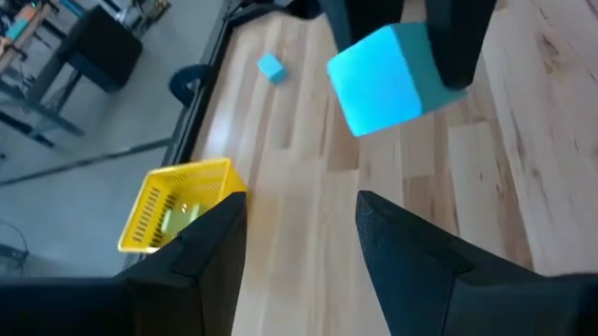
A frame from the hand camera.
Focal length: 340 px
What's the z-distance of the teal cube at (391, 89) from the camera, in cm? Tell me briefly.
Answer: The camera is 10.6 centimeters from the teal cube at (391, 89).
Quick check: width of the teal cube at (391, 89), in cm? Tell me briefly.
Answer: Close to 3.3 centimeters.
